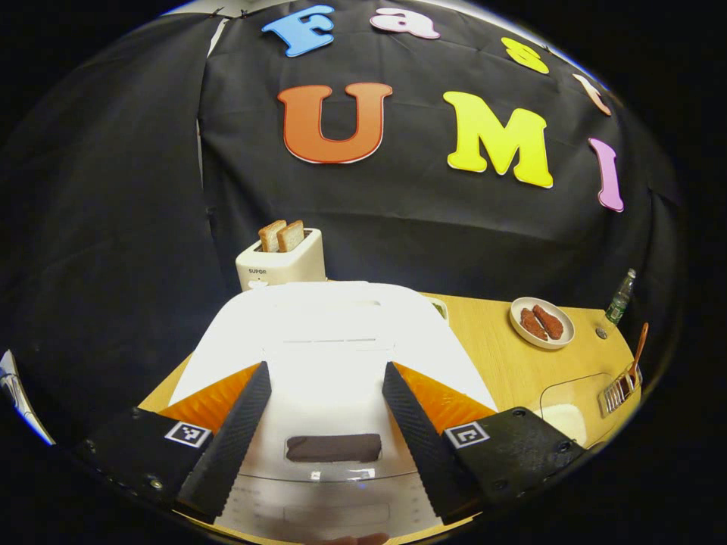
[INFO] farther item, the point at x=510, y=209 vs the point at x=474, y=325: The point at x=510, y=209
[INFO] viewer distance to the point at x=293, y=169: 0.57 m
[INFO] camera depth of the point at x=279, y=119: 0.51 m
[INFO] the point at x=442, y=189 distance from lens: 0.57 m
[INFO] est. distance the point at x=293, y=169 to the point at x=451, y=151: 0.42 m
